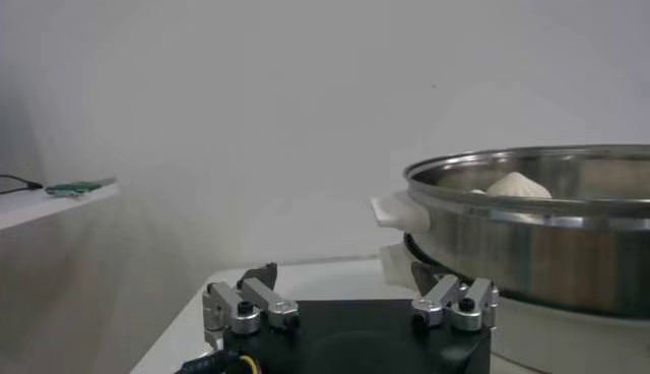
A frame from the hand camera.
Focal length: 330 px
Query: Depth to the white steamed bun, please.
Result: approx. 38.0 centimeters
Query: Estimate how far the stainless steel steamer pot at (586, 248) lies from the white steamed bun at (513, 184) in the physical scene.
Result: approx. 19.2 centimeters
